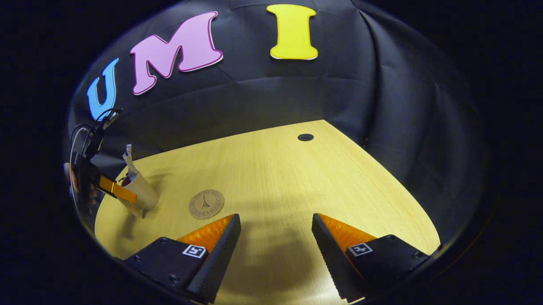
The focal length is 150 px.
How far is the spot at pixel 197,221 from me, looking through this camera? about 23.7 cm
Depth reading at the spot at pixel 165,160? about 49.5 cm
I want to know how far the spot at pixel 165,160 is from the spot at pixel 159,202. about 28.3 cm
